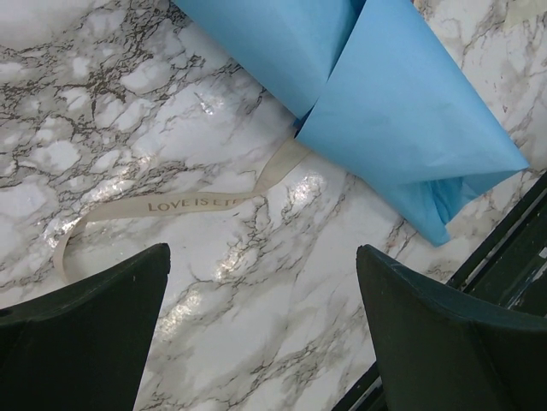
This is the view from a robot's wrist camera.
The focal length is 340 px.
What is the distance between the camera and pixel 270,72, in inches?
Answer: 9.4
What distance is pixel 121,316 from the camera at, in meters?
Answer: 0.104
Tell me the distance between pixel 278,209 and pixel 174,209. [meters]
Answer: 0.094
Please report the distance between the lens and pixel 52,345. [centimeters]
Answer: 7.2
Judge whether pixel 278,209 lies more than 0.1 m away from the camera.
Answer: yes
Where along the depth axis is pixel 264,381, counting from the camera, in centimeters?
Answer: 33.1
